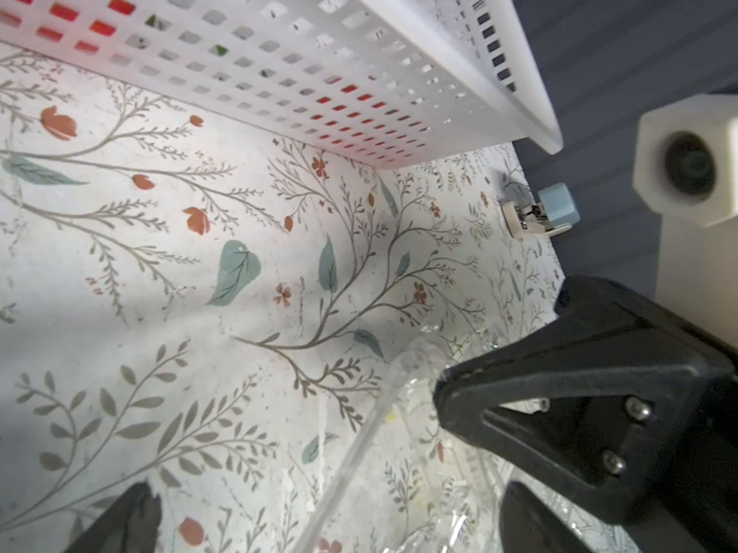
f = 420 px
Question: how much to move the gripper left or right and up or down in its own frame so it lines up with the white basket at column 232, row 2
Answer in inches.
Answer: Left: 1.0 in / up: 3.8 in

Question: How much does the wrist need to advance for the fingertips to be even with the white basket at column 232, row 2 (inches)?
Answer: 2.9 in

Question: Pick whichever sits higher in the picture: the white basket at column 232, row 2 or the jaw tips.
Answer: The white basket at column 232, row 2

